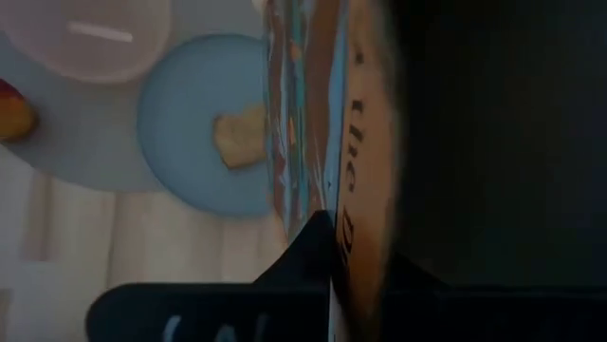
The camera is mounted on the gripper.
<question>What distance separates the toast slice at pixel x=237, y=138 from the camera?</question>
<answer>43.3 cm</answer>
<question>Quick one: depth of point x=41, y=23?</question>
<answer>38.2 cm</answer>
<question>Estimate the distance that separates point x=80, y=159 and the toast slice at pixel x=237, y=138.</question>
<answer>19.5 cm</answer>
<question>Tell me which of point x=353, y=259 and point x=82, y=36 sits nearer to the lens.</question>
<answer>point x=353, y=259</answer>
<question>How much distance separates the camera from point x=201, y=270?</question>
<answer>41.0 cm</answer>
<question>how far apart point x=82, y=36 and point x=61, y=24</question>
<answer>2.7 cm</answer>
